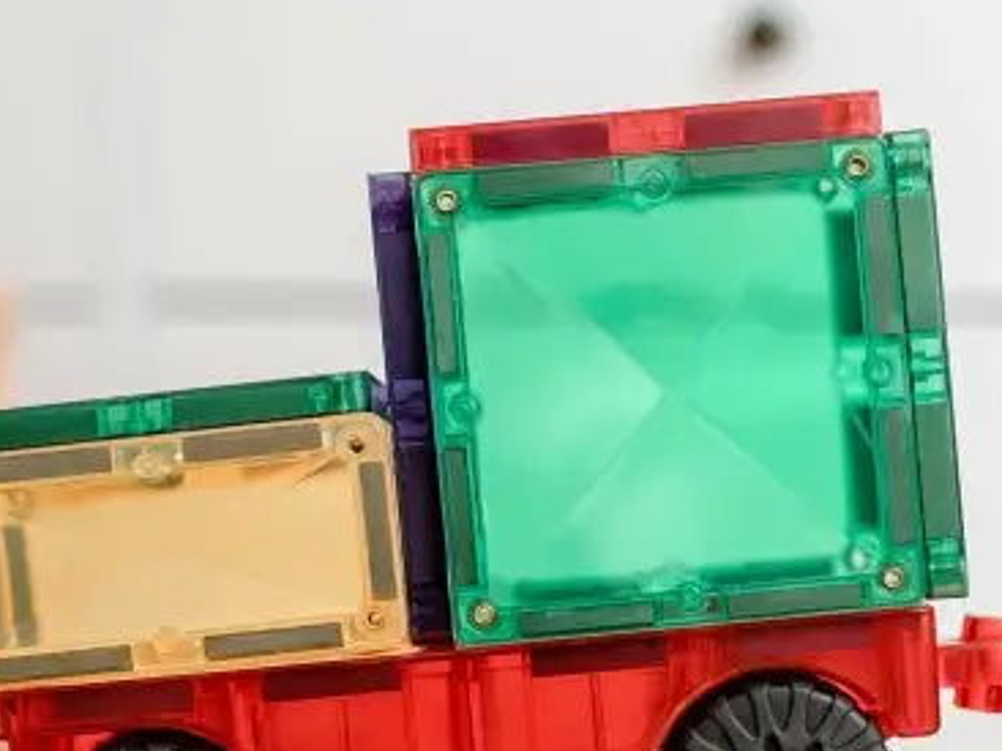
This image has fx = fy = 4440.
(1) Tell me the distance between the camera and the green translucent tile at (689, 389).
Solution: 668 millimeters
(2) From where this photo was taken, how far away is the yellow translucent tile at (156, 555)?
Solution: 658 millimeters
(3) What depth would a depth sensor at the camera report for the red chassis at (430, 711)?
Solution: 671 millimeters
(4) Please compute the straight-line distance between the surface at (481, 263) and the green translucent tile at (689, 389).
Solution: 36 millimeters
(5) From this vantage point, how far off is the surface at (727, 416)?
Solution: 667 millimeters
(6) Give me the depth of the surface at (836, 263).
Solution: 666 millimeters
